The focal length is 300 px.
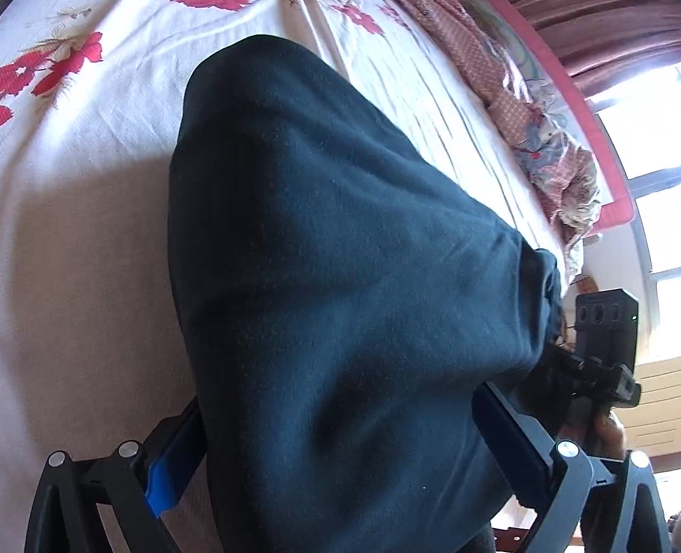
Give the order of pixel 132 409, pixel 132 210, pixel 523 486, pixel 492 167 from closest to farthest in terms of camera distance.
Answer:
pixel 523 486
pixel 132 409
pixel 132 210
pixel 492 167

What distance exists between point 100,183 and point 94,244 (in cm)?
3.2

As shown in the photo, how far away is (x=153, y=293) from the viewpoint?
11.3 cm

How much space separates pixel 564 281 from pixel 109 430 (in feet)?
3.329

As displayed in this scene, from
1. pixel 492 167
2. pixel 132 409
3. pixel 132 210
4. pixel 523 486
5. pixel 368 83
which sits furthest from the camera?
pixel 492 167

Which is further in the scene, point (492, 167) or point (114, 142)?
point (492, 167)

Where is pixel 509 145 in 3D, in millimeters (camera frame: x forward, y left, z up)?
(656, -443, 359)

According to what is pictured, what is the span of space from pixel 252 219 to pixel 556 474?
11.1cm

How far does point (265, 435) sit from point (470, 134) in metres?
0.553

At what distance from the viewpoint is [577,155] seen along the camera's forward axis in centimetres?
61.4

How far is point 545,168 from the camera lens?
626 mm

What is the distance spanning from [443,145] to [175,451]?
40.8cm

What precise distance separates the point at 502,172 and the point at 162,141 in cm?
58.8

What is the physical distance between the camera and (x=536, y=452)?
59 mm

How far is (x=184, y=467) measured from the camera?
0.235 ft

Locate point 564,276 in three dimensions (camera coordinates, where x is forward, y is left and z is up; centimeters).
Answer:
(73.0, -67.9, 1.7)

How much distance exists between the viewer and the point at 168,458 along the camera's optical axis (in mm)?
64

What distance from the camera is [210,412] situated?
0.242 feet

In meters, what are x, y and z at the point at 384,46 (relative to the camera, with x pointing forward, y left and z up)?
(0.365, -0.065, 0.364)

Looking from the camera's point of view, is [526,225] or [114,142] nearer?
[114,142]

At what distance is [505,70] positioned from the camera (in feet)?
1.909

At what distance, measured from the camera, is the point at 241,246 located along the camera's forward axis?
81 millimetres

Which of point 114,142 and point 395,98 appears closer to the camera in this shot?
point 114,142
